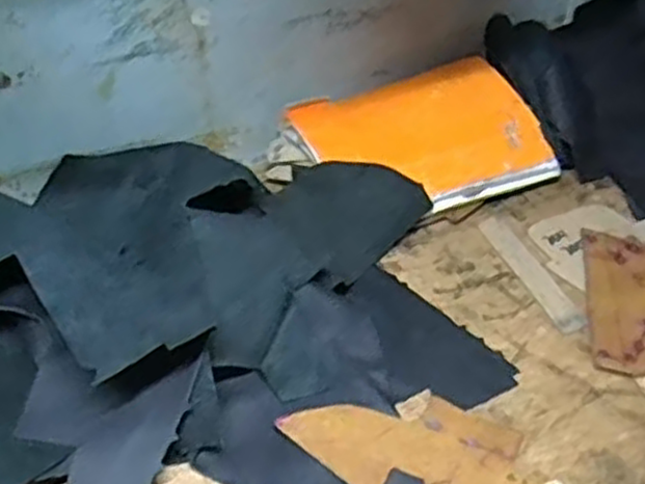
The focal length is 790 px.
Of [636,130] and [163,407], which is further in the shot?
[636,130]

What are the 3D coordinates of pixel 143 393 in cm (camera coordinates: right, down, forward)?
(-9.8, 8.3, 42.5)

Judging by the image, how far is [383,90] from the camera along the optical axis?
66.7 cm

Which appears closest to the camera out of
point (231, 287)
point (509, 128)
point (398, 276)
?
point (231, 287)

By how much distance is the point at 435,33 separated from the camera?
2.291 feet

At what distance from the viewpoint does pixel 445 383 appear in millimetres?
490

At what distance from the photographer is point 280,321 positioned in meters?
0.483

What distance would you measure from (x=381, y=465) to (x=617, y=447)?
0.142m

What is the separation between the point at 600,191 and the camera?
0.669 meters

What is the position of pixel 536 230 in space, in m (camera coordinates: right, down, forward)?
(0.167, -0.009, 0.624)

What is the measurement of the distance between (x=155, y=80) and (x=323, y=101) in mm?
138

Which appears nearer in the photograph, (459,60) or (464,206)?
(464,206)

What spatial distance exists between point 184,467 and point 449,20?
0.457 m

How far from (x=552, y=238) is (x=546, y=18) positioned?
26.1 centimetres

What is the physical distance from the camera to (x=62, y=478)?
1.333 ft

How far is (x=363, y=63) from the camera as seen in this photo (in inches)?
26.62

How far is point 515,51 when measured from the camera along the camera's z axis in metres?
0.703

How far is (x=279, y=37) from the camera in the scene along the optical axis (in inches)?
24.59

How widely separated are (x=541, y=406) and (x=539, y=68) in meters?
0.322

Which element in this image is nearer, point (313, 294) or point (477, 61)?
point (313, 294)

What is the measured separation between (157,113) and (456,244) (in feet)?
0.830

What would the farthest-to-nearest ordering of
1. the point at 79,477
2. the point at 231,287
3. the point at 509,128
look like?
the point at 509,128
the point at 231,287
the point at 79,477

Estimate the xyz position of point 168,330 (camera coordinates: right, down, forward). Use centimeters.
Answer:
(-8.2, 4.7, 41.4)
